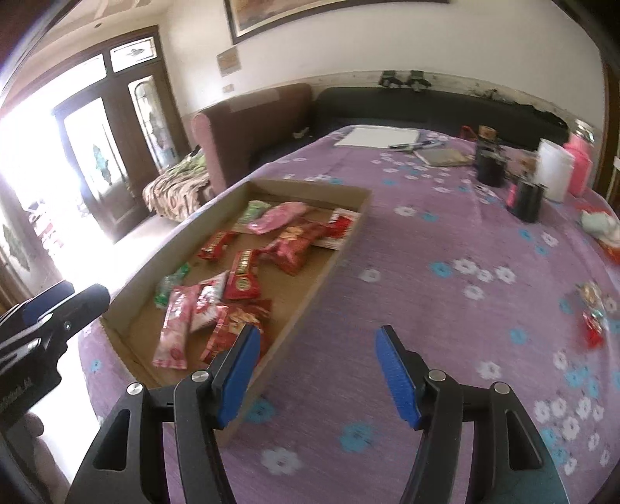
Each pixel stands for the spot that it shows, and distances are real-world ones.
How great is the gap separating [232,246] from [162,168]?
331.1 cm

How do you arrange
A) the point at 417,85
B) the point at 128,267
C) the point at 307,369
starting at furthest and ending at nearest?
1. the point at 128,267
2. the point at 417,85
3. the point at 307,369

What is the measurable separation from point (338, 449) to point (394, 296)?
0.451 feet

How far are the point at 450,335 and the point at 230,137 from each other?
1436 mm

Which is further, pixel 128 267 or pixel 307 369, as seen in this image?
pixel 128 267

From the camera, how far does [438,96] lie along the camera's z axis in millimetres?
1047

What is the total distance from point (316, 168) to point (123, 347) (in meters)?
0.418

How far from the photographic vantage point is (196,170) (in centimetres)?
189.8

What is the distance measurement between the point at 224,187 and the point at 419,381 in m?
1.513

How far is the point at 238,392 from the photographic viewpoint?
0.256 ft

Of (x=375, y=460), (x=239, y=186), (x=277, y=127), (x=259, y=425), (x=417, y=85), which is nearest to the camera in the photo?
(x=375, y=460)

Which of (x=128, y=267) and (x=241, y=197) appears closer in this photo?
(x=241, y=197)

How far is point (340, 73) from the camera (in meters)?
1.362

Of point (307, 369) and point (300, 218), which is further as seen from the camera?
point (300, 218)

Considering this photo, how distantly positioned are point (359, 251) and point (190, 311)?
185mm

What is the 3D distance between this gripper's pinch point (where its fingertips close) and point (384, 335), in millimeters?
41

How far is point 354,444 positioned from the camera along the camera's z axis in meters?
0.123

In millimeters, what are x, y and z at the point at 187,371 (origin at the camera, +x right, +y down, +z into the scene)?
(-113, 93, 173)

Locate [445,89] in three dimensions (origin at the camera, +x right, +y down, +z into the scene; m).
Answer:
(0.851, -1.153, 1.062)

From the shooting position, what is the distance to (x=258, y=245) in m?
0.278

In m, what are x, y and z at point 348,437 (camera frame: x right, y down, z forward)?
(0.022, 0.113, 0.127)

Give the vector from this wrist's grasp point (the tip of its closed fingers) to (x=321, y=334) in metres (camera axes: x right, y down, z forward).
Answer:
(0.003, 0.019, 0.061)

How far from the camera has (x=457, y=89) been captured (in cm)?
101.8

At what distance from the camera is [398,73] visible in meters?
1.143

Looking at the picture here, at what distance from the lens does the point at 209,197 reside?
5.359ft

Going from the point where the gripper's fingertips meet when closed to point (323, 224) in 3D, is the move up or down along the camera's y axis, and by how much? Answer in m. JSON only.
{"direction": "up", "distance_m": 0.083}

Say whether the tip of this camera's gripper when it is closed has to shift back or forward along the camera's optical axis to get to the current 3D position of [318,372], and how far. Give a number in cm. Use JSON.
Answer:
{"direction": "forward", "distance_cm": 3.7}
